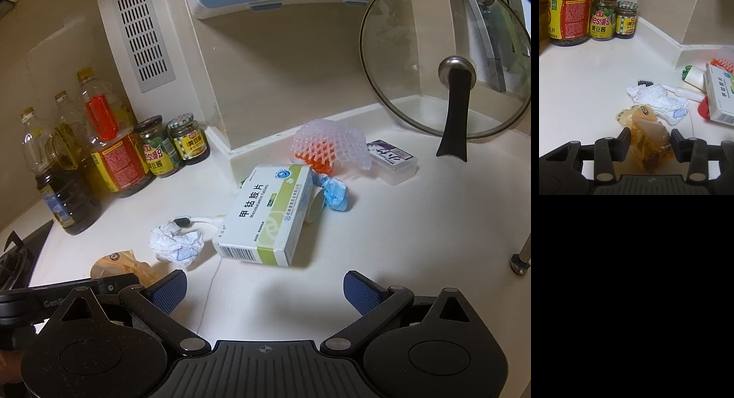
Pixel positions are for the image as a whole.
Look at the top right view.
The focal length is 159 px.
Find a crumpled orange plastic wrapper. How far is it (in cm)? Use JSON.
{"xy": [649, 135], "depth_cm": 14.1}
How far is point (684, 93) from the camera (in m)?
0.293
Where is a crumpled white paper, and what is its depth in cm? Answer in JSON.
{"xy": [660, 101], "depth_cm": 22.1}
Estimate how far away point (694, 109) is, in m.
0.281
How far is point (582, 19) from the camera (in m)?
0.316
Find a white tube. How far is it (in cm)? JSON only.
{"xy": [689, 93], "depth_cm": 29.4}
